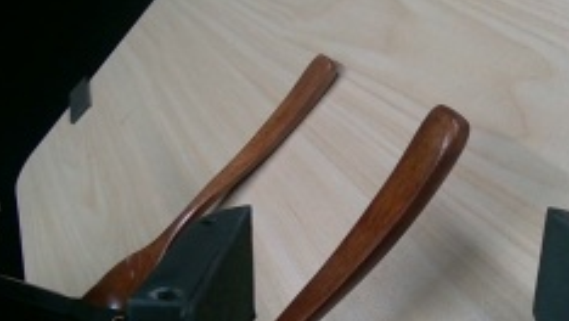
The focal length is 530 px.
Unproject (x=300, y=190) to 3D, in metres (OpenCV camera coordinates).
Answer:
(0.007, 0.012, 0.213)

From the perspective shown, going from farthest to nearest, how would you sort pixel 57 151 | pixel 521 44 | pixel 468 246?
1. pixel 57 151
2. pixel 521 44
3. pixel 468 246

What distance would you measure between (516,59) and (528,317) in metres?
0.088

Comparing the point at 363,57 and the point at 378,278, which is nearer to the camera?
the point at 378,278

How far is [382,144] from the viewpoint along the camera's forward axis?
0.639 ft

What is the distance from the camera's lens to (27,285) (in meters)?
0.204

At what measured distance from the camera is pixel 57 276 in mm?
316

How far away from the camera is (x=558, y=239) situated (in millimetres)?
90

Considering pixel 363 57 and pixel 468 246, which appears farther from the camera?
pixel 363 57

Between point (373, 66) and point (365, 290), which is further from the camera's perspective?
point (373, 66)

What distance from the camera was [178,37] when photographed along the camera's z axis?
367 mm

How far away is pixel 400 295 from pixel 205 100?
0.178 m

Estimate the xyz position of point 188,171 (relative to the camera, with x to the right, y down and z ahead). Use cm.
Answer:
(-4.8, 0.6, 27.7)

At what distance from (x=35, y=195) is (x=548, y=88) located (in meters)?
0.356

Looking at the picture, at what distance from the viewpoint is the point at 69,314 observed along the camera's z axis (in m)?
0.199

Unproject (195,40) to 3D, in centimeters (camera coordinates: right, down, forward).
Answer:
(-5.4, -7.5, 34.7)

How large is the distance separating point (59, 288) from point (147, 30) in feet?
0.651

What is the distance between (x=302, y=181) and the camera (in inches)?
8.46

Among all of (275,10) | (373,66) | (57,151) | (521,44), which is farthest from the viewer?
(57,151)

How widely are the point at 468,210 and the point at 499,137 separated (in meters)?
0.026

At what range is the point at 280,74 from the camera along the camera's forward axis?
10.40 inches

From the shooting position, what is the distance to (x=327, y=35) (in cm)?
25.4

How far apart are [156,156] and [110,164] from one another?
0.050 m
